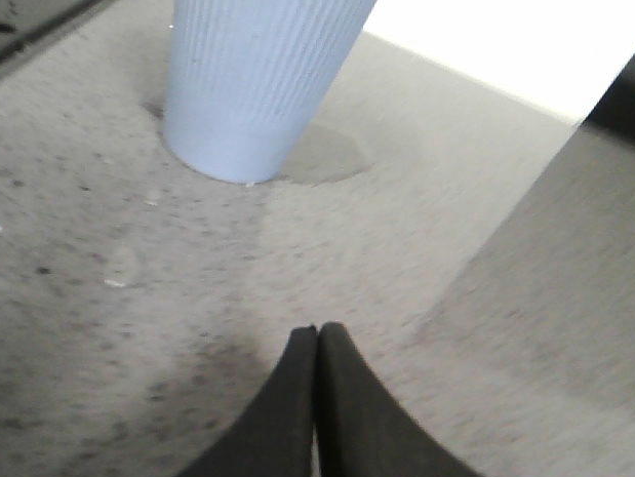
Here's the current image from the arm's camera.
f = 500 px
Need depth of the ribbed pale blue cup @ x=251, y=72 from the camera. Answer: Its depth is about 18.6 centimetres.
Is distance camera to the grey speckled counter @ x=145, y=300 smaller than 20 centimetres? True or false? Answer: True
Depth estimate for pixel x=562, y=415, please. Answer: Close to 21.2 centimetres.
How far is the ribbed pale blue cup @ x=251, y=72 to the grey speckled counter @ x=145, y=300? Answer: They're about 9.0 centimetres apart.
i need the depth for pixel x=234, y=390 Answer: Its depth is about 15.3 centimetres.
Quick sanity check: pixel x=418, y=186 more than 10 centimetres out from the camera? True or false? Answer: True
